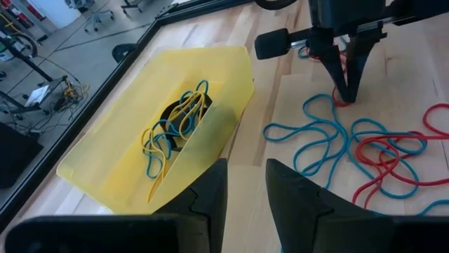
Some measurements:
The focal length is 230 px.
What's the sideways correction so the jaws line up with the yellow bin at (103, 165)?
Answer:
202 millimetres left
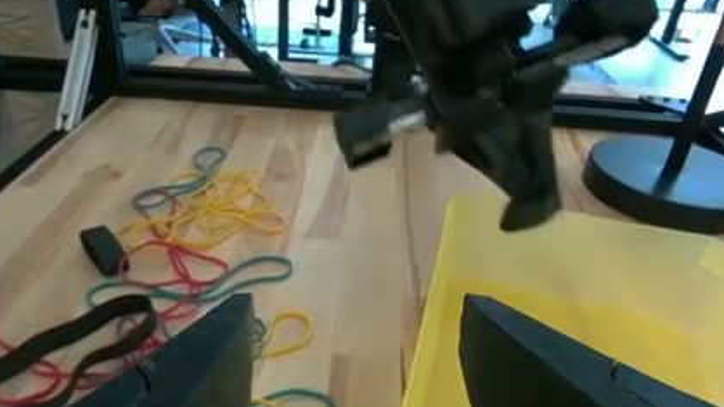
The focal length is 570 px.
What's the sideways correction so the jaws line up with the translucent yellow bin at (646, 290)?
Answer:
224 millimetres right
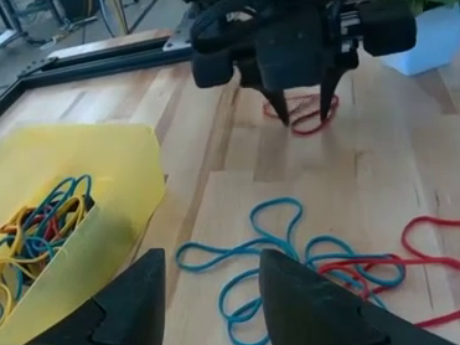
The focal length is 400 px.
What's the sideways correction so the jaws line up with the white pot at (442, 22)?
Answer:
234 millimetres right
